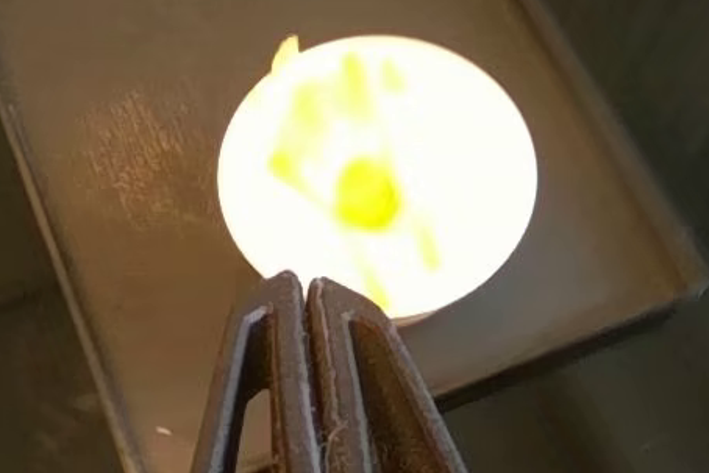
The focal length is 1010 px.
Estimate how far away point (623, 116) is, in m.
0.44
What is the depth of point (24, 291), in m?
0.43
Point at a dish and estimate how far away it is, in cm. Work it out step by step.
Location: (458, 136)
Edge pixels: (232, 115), (528, 225)
Size in pixels = sqrt((528 - 232)^2 + (225 - 115)^2) = 316 px
Real size: about 12.4 cm
Depth = focal length * real size / size in pixels = 1010 * 12.4 / 316 = 39.6 cm
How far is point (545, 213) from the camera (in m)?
0.42
